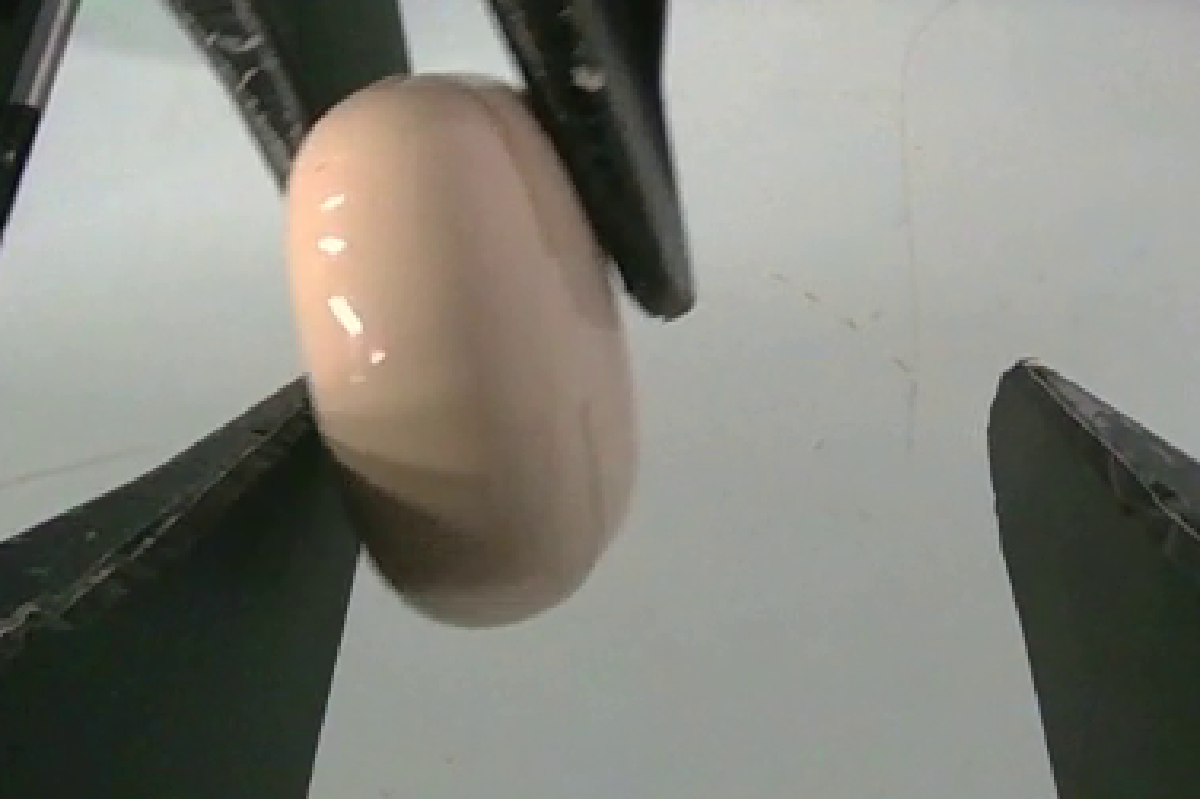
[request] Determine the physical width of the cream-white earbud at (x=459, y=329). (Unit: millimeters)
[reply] Just about 30 millimetres.
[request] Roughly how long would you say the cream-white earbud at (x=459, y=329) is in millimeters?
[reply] 52 millimetres end to end.
